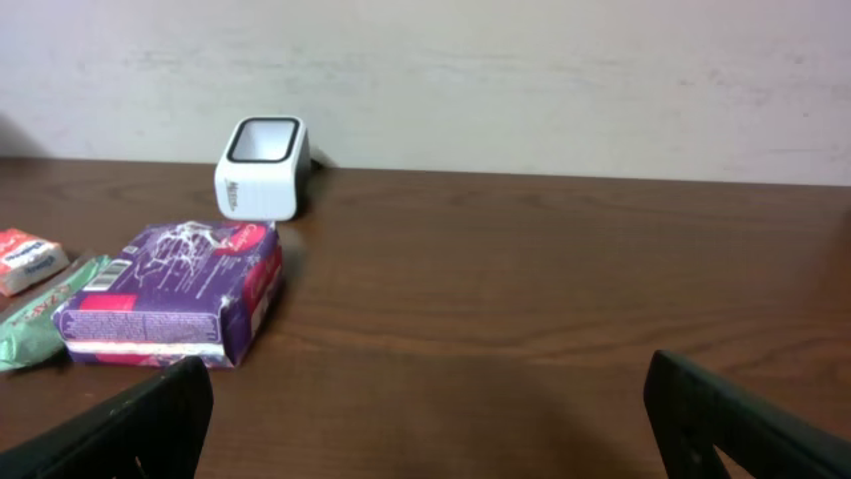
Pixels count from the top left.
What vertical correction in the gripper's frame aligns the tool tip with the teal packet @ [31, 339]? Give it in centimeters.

10.7 centimeters down

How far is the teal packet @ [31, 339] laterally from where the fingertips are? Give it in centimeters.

25.9 centimeters left

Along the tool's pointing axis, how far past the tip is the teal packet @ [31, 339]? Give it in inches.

6.1 inches

